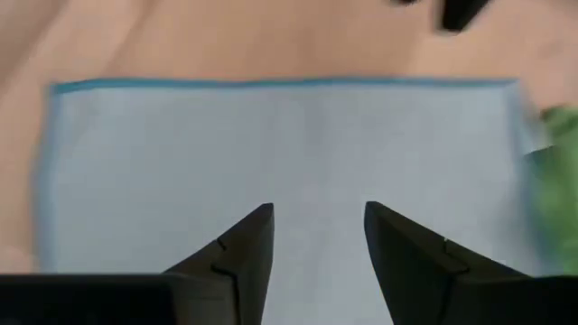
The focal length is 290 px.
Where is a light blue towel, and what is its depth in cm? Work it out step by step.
Location: (172, 153)
Edges: (36, 201), (522, 201)
Apparent size = 522 - 36 = 486 px
Real size ≈ 35.3 cm
Distance from the camera = focal length × real size / apparent size = 290 × 35.3 / 486 = 21.1 cm
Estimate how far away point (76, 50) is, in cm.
19.5
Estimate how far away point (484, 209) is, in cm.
23.1
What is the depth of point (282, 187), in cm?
20.7
